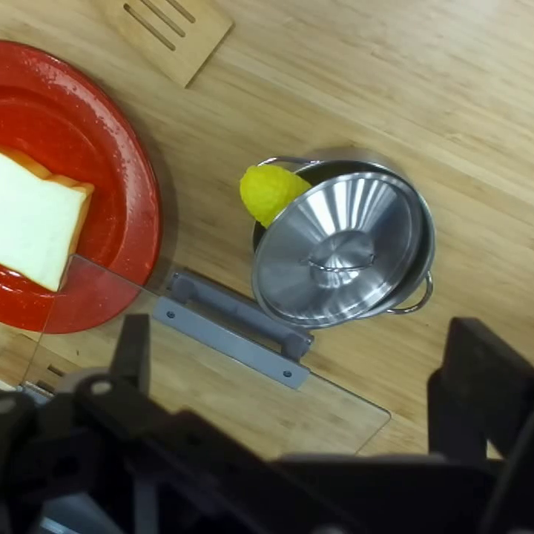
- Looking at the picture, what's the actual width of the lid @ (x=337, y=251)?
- Roughly 0.124 m.
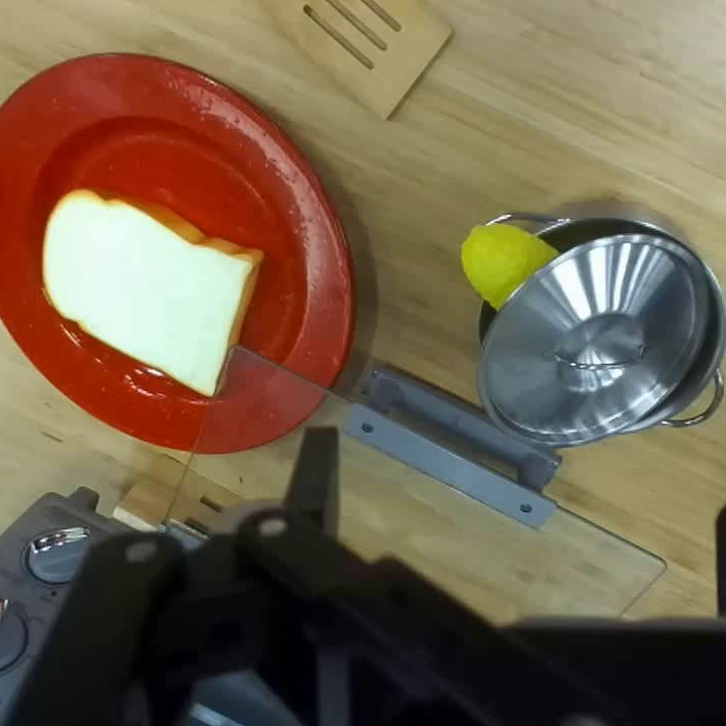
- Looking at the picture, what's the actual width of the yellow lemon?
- Roughly 0.033 m.
